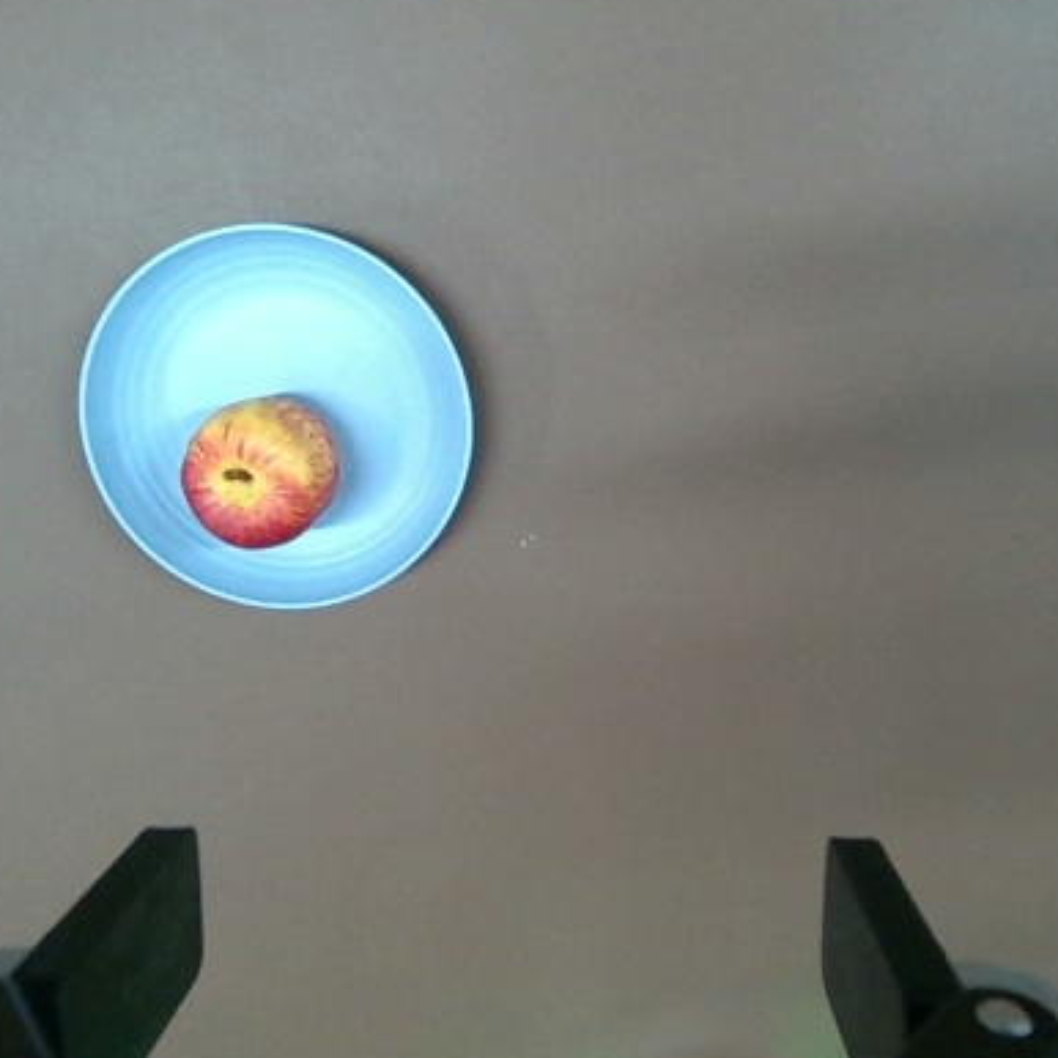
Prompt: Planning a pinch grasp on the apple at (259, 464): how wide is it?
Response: 7.5 cm

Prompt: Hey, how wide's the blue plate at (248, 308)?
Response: 20.2 cm

